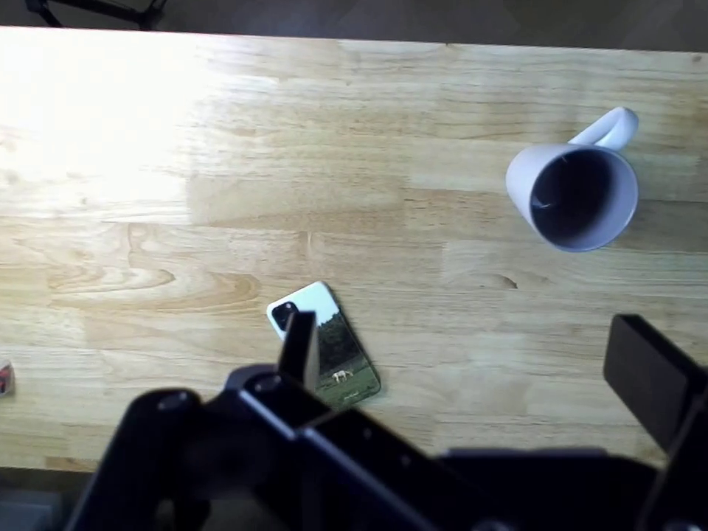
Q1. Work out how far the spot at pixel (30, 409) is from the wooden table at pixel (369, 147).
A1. 51.6 cm

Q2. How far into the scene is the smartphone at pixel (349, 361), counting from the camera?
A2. 60.3 cm

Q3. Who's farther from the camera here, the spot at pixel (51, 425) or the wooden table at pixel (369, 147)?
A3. The spot at pixel (51, 425)

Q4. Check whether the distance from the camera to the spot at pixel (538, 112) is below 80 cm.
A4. Yes

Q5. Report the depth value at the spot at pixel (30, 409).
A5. 66.3 cm

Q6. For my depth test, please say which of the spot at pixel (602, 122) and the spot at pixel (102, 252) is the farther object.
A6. The spot at pixel (102, 252)

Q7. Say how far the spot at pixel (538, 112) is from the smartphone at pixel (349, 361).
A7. 32.4 cm

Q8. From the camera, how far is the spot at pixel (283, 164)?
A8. 55.4 cm

